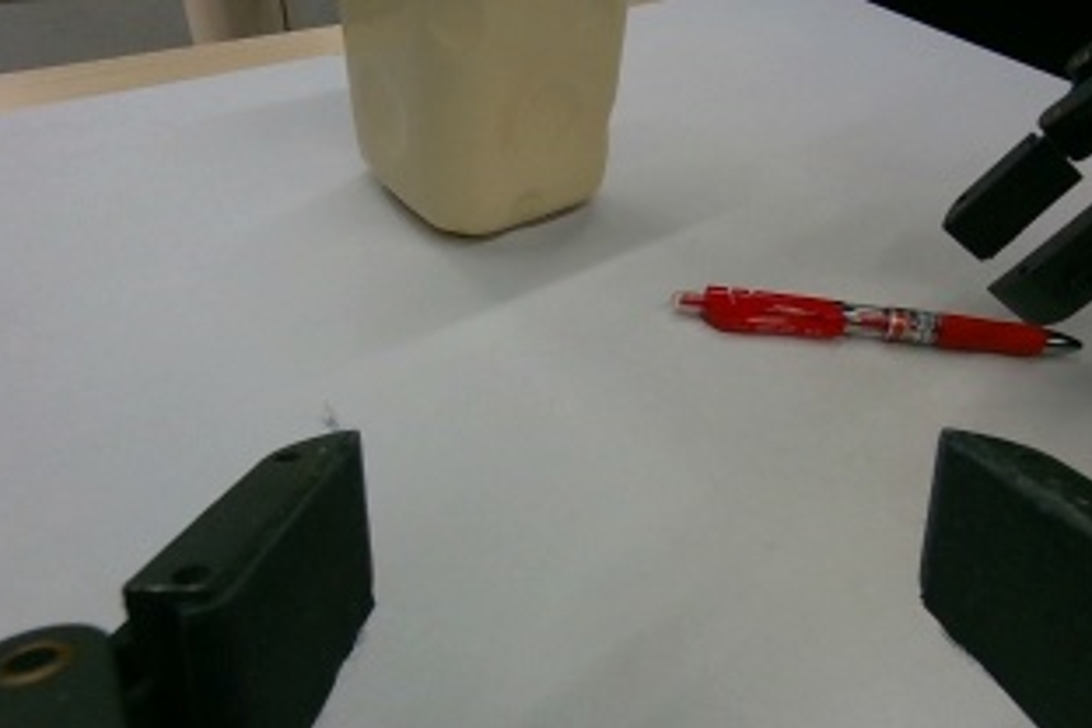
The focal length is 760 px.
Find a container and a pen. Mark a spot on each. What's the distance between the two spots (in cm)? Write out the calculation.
Container: pixel (481, 75), depth ≈ 24.3 cm
Pen: pixel (740, 309), depth ≈ 26.8 cm
Gap in the image plane ≈ 11.3 cm
Depth gap = 26.8 - 24.3 = 2.5 cm
Total distance = sqrt(gap in the image plane^2 + depth gap^2) = sqrt(11.3^2 + 2.5^2) = 11.6 cm
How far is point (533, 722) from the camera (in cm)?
16.6
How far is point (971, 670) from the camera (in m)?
0.185
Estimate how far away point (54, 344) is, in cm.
23.3
